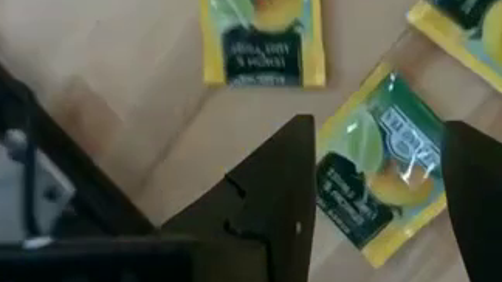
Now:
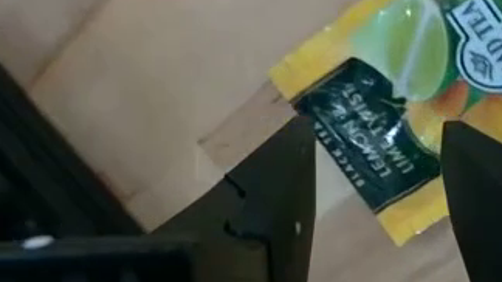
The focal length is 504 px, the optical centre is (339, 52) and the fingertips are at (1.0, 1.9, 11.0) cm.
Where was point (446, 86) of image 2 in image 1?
[385, 161]
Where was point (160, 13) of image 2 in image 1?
[214, 139]
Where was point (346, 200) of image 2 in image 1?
[340, 244]
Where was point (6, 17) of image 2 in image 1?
[118, 153]
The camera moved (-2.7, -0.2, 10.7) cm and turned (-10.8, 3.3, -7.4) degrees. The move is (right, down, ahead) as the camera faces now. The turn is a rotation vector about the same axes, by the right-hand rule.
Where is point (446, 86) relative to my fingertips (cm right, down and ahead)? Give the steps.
In image 1: (385, 161)
Lens distortion: small
Without the rotation = (385, 161) rotated by (10.8, -3.3, 7.4) degrees = (347, 67)
Shift in x = 347 - 446 = -99 px
Pixels from centre = 347 - 339 = 8 px
Depth = (focal length * move right - pixels from centre * move ahead) / shift = (504 * (-2.7) - 8 * 10.7) / (-99) = (-1360.8 - 85.6) / (-99) = -1446.4 / (-99) = 14.6 cm
Right of the camera = (x - centre x) * depth / focal length = (446 - 339) * 14.6 / 504 = 3.1 cm
Down from the camera = (y - centre y) * depth / focal length = (86 - 52) * 14.6 / 504 = 1.0 cm
From the fingertips = (right, down, depth) - fingertips = (3.1, 1.0, 14.6) - (1.0, 1.9, 11.0) = (2.1, -0.9, 3.6) cm
Between the fingers? no
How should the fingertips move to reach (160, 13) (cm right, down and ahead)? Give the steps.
In image 1: (214, 139)
Lens distortion: small
Without the rotation = (214, 139) rotated by (10.8, -3.3, 7.4) degrees = (180, 25)
Shift in x = 180 - 160 = 20 px
Pixels from centre = 180 - 339 = -159 px
Depth = (focal length * move right - pixels from centre * move ahead) / shift = (504 * (-2.7) - (-159) * 10.7) / 20 = (-1360.8 - (-1701.3)) / 20 = 340.5 / 20 = 17.0 cm
Right of the camera = (x - centre x) * depth / focal length = (160 - 339) * 17.0 / 504 = -6.0 cm
Down from the camera = (y - centre y) * depth / focal length = (13 - 52) * 17.0 / 504 = -1.3 cm
From the fingertips = (right, down, depth) - fingertips = (-6.0, -1.3, 17.0) - (1.0, 1.9, 11.0) = (-7.0, -3.2, 6.0) cm
Between the fingers? no
